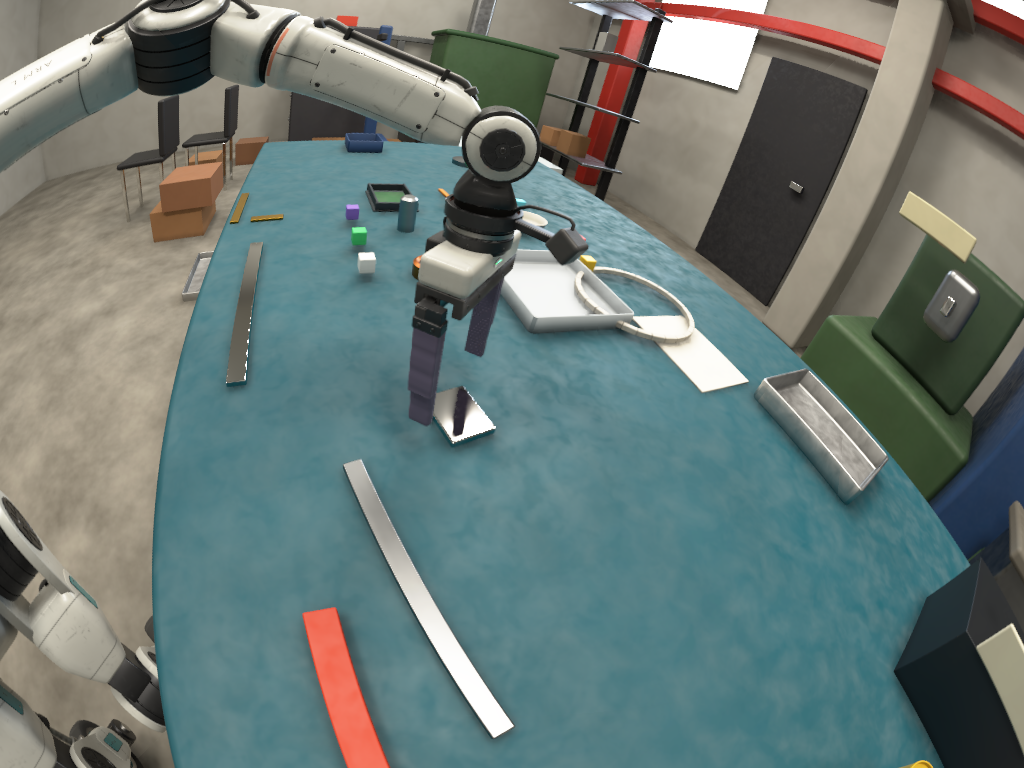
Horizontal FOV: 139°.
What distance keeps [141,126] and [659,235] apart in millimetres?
6827

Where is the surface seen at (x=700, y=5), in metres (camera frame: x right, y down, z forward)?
(2.061, -4.138, 2.969)

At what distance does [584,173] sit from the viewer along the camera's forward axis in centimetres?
522.2

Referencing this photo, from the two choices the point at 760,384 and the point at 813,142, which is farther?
the point at 813,142

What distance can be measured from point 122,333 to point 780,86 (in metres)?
5.388

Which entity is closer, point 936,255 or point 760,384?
point 760,384

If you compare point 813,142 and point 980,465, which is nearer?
point 980,465

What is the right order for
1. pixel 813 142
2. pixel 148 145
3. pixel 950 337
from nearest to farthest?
pixel 950 337 < pixel 813 142 < pixel 148 145

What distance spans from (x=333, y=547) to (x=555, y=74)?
7.099 meters

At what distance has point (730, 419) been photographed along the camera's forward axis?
0.640 meters

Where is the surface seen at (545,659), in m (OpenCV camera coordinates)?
(0.029, 0.240, 0.313)

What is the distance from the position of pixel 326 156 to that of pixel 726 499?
62.67 inches

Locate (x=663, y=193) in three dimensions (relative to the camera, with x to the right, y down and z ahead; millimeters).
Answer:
(1843, -2317, 4563)

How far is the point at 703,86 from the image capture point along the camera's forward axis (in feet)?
11.906

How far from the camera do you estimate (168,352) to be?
1445 mm

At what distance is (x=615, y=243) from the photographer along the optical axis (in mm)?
1149

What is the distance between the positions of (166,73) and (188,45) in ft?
0.097

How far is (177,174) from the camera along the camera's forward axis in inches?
78.81

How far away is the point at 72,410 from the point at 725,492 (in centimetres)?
216.8

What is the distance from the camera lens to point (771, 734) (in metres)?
0.264

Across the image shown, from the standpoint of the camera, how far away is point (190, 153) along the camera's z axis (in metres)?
3.761

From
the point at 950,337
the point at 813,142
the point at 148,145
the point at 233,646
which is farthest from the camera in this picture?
the point at 148,145

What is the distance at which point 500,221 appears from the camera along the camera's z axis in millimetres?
328
